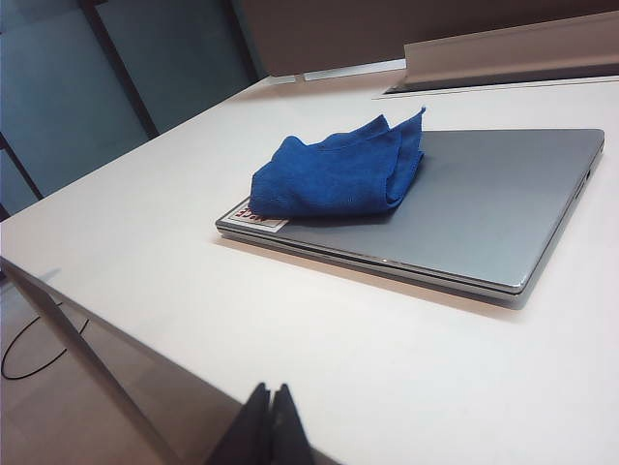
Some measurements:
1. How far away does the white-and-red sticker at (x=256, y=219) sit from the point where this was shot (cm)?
45.9cm
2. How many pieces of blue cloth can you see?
There is one piece of blue cloth.
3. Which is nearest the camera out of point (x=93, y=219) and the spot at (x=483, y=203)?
the spot at (x=483, y=203)
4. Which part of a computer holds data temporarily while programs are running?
The RAM
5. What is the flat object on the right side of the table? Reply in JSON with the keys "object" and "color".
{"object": "flat rectangular device that looks like a closed laptop", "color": "grey"}
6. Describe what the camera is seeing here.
The camera looks at a tilted view of a white tabletop with a flat grey device on it, and a folded blue cloth rests on top of the device. A sticker shows at one corner of the device, partly under the cloth. Dark gripper tips poke in at the bottom, and a thin dark cable lies on the floor at the left.
